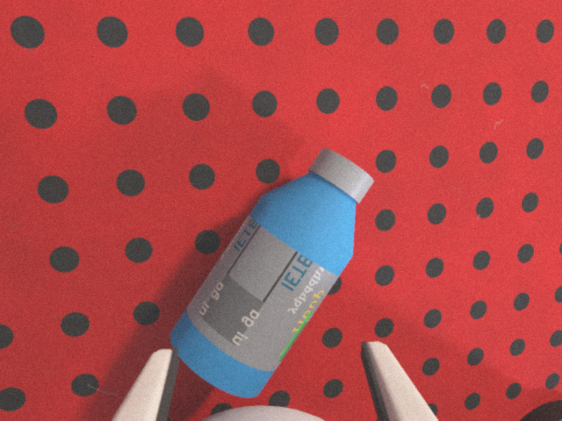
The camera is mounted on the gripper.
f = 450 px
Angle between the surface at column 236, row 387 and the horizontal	8°
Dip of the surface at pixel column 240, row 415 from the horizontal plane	71°
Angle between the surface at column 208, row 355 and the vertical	57°
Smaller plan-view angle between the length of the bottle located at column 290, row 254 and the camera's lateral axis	55°
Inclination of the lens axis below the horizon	69°
